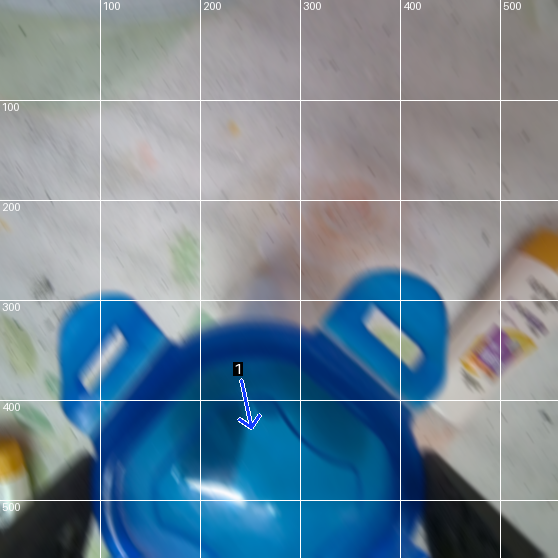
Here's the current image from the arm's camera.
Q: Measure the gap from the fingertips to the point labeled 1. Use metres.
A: approximately 0.018 m
